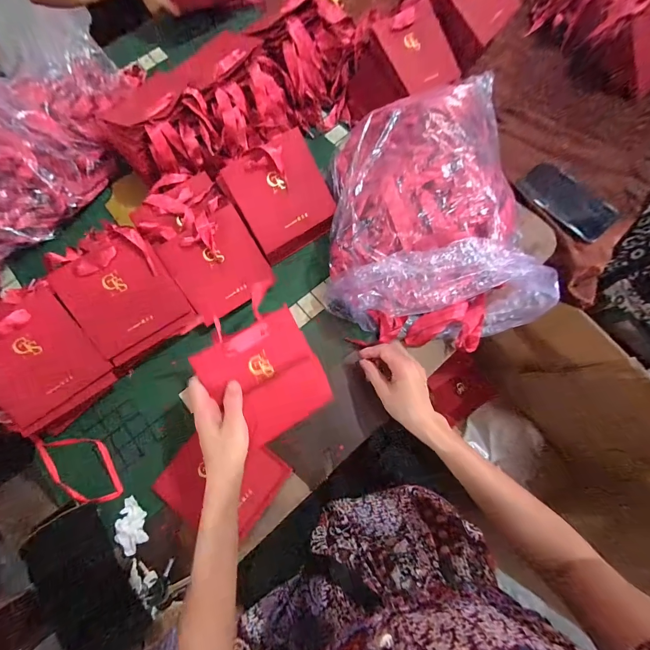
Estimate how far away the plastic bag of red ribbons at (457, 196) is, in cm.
49.4
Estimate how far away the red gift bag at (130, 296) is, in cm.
48.0
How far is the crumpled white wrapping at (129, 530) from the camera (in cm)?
45.6
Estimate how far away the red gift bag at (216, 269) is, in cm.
50.4
